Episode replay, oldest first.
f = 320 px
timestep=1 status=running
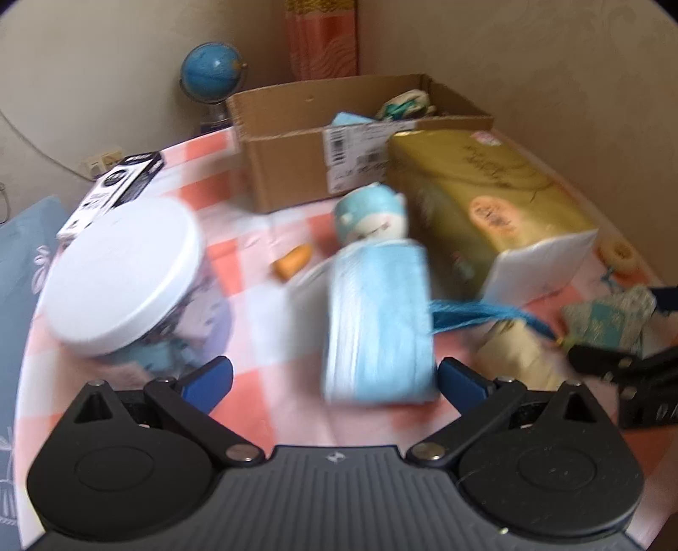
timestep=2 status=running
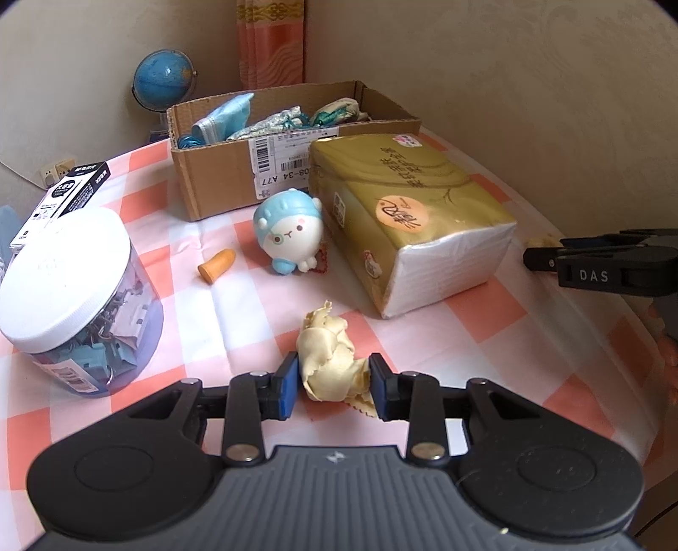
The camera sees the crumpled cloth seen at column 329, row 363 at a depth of 0.135 metres.
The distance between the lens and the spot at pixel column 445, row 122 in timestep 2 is 0.382 metres.
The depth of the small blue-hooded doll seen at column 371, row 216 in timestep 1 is 0.179 metres.
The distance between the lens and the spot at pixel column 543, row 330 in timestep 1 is 0.161 metres.
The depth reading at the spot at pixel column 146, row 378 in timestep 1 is 0.133 metres.
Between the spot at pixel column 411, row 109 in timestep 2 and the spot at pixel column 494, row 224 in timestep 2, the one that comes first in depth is the spot at pixel column 494, row 224 in timestep 2.
